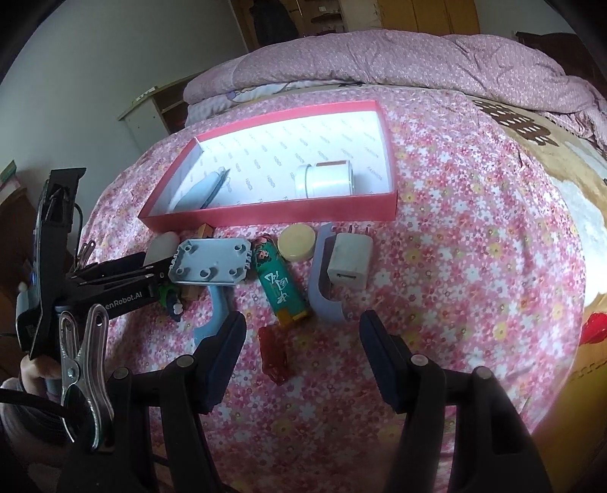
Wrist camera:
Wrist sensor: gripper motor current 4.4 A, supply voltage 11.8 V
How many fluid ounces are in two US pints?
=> 32 fluid ounces
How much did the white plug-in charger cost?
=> The photo gives no way of telling what the charger cost.
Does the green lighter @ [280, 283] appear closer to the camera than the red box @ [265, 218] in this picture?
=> yes
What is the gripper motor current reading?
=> 4.4 A
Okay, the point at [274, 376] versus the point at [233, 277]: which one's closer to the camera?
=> the point at [274, 376]
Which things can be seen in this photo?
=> There is an open pink-edged box, a white cylindrical container, a white charger, a round cream lid, a green item, a small red object, some blue-grey plastic parts, a metal clip and black robot parts on a floral bed cover.
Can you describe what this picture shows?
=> Black robot arms and grippers reach over a bed with a pink floral cover, where assorted small objects lie in front of an open box with a white interior.
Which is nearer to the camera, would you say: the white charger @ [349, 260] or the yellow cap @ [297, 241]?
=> the white charger
